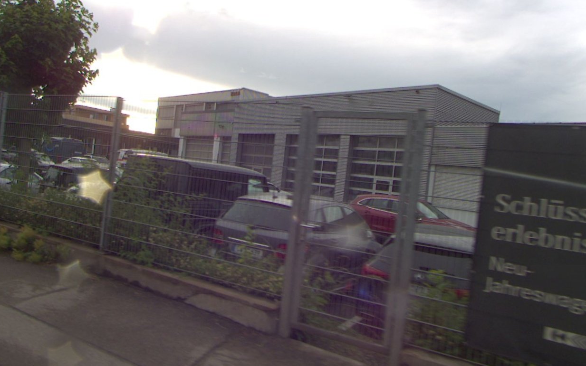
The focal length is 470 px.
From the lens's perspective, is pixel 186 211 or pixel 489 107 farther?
pixel 489 107

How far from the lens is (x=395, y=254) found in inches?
160

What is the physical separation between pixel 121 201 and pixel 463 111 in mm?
22021

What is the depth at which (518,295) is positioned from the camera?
3706mm

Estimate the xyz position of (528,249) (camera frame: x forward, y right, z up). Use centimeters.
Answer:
(368, 172, -47)

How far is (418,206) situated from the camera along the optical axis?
13.2 ft

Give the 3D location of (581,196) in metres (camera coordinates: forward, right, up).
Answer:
(3.57, 2.02, -0.09)

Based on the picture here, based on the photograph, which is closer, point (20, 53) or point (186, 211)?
point (186, 211)

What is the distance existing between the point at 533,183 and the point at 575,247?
503mm

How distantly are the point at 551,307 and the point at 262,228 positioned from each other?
8.13 feet

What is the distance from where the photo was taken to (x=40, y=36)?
9.47 metres

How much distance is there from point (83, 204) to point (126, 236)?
1386mm

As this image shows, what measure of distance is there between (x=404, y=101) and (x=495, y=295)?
68.8ft

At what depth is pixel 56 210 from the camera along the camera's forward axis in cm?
628

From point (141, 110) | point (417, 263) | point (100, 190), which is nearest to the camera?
point (417, 263)

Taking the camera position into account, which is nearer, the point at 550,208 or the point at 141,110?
the point at 550,208

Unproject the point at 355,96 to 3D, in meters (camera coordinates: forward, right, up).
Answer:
(25.94, 3.28, 4.54)

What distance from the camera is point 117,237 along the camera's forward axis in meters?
5.68

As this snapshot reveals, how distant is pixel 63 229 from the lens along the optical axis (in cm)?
612

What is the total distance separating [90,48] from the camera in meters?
11.0

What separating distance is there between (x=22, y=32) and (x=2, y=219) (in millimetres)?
4614

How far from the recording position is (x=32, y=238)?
593 cm

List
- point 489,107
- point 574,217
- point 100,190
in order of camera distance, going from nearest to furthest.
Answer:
point 574,217
point 100,190
point 489,107
